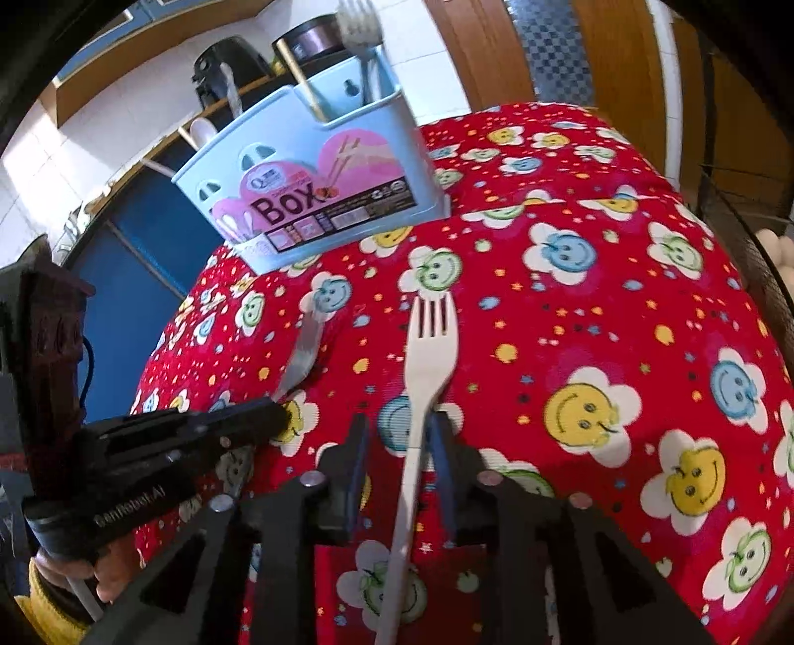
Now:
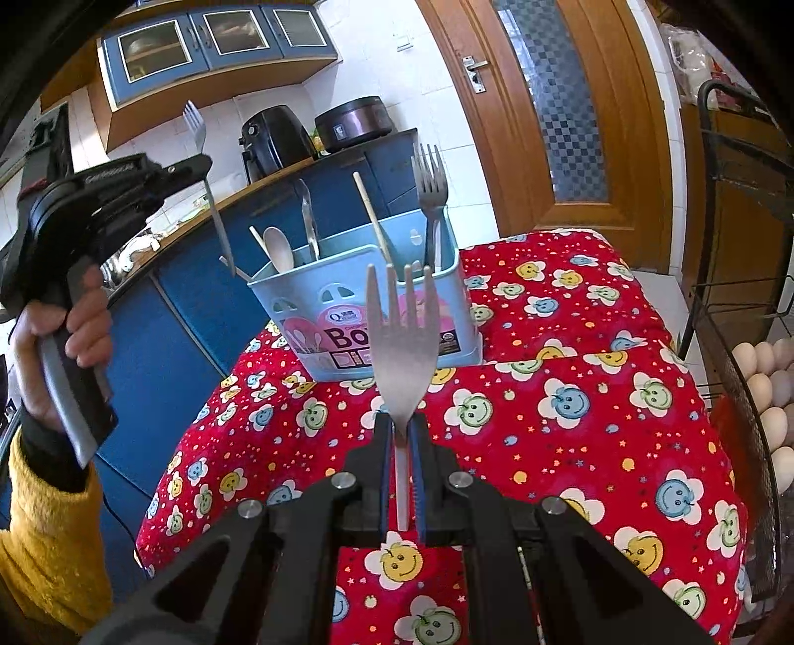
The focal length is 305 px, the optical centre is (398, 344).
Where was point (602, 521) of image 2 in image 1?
[638, 420]
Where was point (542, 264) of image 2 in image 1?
[519, 129]
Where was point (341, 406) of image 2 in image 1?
[279, 291]
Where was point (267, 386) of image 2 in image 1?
[217, 296]
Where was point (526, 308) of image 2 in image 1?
[502, 167]
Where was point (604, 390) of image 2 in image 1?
[613, 239]
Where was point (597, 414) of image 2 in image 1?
[608, 266]
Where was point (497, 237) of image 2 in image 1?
hidden
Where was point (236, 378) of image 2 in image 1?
[192, 299]
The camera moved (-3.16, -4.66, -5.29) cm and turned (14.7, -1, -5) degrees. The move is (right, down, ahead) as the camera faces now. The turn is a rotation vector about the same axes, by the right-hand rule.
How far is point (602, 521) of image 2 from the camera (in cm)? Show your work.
Match in image 1: (638, 420)
Lens distortion: too large to triangulate
Estimated depth ≈ 12.3 cm
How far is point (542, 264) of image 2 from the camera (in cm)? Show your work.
Match in image 1: (519, 129)
Lens distortion: too large to triangulate
Estimated depth ≈ 34.3 cm
